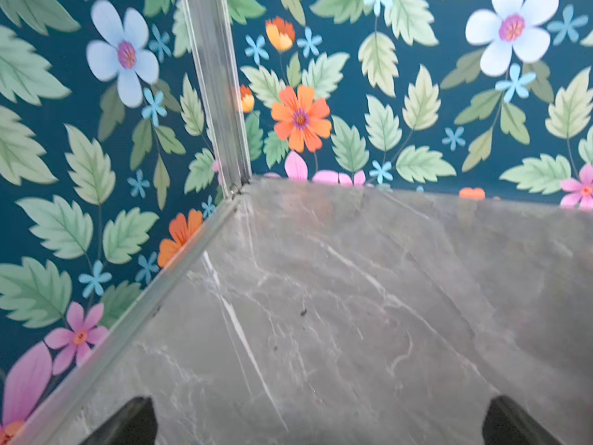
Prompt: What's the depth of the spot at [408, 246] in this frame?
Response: It's about 35.9 cm away.

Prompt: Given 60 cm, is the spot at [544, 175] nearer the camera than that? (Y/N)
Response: Y

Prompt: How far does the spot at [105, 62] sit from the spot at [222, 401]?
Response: Somewhere around 30.4 cm.

